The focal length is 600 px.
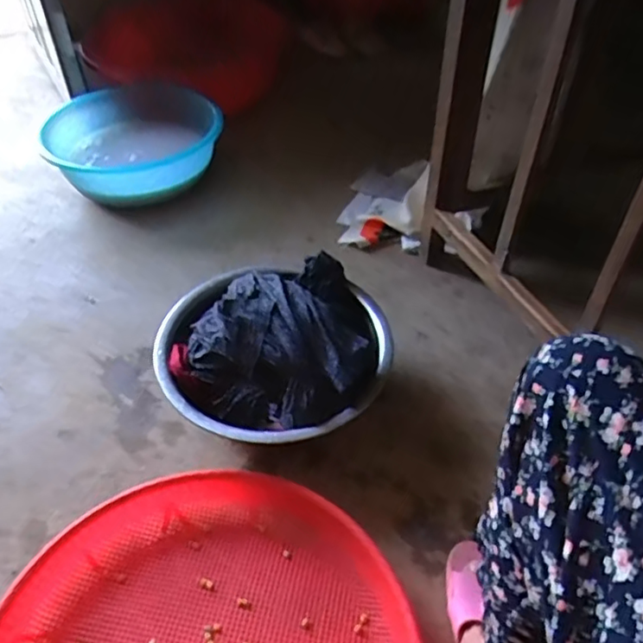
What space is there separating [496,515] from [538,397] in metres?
0.126

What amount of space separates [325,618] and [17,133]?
4.783 feet

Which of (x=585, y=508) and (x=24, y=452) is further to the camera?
(x=24, y=452)

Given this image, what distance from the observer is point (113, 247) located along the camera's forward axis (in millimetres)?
1214

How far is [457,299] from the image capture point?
3.639 ft

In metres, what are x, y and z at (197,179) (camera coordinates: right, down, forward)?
(-0.281, -0.322, 1.350)

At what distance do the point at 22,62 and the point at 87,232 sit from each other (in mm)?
1028

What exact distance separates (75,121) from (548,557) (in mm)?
1358

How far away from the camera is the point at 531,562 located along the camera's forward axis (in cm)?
45.1

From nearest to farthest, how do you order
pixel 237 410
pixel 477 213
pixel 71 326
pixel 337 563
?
pixel 337 563 < pixel 237 410 < pixel 71 326 < pixel 477 213

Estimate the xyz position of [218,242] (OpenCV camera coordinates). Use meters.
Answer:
(-0.212, -0.162, 1.224)

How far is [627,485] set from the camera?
39.5cm

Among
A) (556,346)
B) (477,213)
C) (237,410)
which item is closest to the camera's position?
(556,346)

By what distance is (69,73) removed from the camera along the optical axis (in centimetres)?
152.9

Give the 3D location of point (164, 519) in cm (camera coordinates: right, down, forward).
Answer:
(-20.2, 25.5, 76.8)

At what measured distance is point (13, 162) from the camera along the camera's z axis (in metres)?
1.456

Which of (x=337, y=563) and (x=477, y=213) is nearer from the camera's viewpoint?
(x=337, y=563)

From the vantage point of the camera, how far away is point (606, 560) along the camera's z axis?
15.52 inches

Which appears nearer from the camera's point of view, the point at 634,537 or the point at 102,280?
the point at 634,537

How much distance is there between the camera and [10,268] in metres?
1.177

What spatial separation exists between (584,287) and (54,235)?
1084 millimetres

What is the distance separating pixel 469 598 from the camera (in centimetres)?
66.3

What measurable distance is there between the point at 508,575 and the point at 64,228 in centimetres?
112.0
